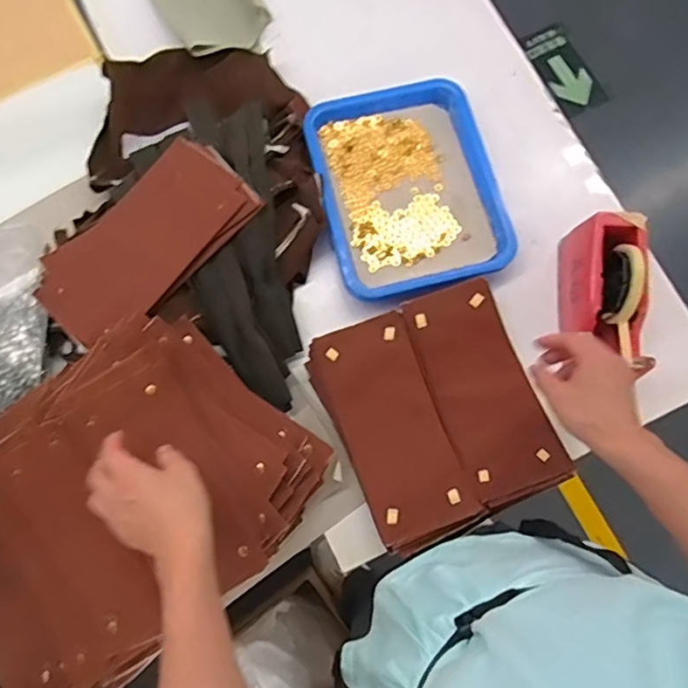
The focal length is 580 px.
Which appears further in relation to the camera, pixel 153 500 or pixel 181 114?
pixel 181 114

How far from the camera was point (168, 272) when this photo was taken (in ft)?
2.241

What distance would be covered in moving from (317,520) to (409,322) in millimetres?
261

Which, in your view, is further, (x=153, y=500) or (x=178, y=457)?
(x=178, y=457)

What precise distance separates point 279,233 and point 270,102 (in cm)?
19.1

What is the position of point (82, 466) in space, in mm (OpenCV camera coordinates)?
(-284, 133, 614)

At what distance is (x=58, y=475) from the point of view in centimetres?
61.0

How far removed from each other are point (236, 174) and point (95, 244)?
0.188m

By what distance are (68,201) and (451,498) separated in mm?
607

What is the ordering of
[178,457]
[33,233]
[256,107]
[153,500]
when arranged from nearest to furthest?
1. [153,500]
2. [178,457]
3. [33,233]
4. [256,107]

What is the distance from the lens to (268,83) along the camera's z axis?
77.5 cm

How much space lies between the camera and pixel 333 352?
684mm

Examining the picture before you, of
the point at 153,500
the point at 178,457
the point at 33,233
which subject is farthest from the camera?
the point at 33,233

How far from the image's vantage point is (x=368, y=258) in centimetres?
74.3

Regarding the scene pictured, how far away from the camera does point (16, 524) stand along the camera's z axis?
23.97 inches

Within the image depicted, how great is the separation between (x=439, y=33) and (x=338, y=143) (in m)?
0.260

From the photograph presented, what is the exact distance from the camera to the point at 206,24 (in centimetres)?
82.3

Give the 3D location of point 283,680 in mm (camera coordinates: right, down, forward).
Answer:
(-115, 633, 1068)

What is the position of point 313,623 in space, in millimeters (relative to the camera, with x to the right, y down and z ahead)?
(-62, 569, 1161)

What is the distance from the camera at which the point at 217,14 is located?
0.819 metres

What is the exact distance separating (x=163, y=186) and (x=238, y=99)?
0.547ft

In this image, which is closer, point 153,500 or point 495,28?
point 153,500

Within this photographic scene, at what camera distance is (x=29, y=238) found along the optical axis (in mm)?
660
